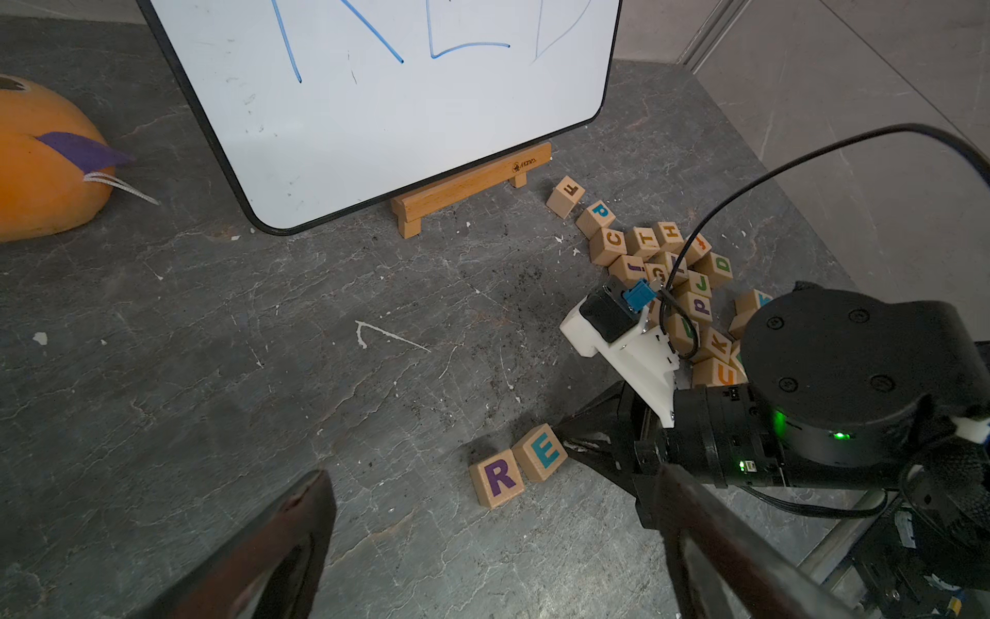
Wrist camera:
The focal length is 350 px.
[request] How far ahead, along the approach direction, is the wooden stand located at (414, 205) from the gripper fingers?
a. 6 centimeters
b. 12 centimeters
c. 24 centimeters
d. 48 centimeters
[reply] c
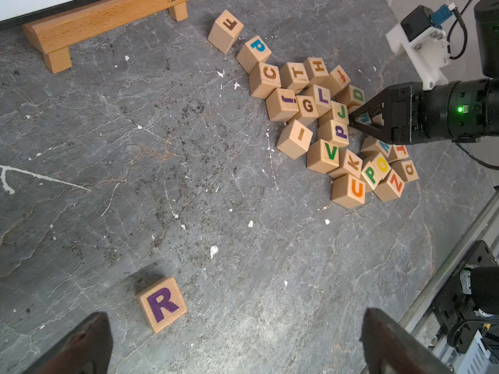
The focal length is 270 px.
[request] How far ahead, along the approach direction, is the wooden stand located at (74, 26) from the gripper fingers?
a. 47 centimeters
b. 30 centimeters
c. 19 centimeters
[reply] c
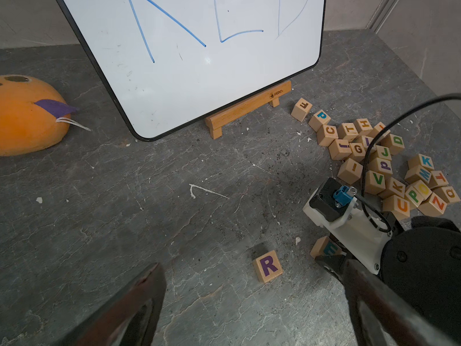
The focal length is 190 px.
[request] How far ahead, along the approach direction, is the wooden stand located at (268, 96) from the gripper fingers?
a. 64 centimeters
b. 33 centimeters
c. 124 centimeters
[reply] b
